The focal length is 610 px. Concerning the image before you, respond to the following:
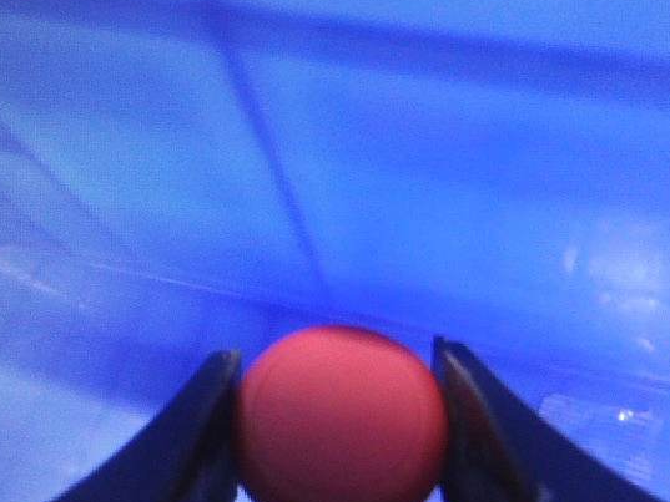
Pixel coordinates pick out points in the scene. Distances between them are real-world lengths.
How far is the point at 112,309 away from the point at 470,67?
6.27 inches

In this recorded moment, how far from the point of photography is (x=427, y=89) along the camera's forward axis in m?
0.088

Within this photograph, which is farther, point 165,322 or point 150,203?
point 165,322

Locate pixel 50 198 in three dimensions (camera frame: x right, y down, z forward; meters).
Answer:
(-0.078, -0.014, 0.168)

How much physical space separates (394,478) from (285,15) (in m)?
0.070

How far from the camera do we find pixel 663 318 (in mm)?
136

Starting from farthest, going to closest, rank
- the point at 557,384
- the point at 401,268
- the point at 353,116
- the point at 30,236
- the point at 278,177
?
the point at 30,236 → the point at 557,384 → the point at 401,268 → the point at 278,177 → the point at 353,116

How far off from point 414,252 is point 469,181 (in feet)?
0.113

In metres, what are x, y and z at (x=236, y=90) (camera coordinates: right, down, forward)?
(-0.016, -0.026, 0.100)

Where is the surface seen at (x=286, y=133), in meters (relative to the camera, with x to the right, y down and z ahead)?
(-0.009, -0.021, 0.108)

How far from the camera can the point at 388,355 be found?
0.108 meters

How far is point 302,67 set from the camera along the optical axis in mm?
91

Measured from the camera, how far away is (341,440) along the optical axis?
0.098 meters

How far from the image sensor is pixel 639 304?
0.436 feet

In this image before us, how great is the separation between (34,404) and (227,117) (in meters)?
0.136

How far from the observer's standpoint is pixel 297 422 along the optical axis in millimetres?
99

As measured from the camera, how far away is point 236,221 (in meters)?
0.149

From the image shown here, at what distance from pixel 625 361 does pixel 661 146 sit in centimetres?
9.5

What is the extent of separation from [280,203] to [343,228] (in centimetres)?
1.5

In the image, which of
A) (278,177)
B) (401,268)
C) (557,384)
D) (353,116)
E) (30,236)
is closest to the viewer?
(353,116)

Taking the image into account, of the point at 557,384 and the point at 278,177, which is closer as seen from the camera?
the point at 278,177

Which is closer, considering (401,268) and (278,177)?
(278,177)

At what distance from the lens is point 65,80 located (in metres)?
0.111
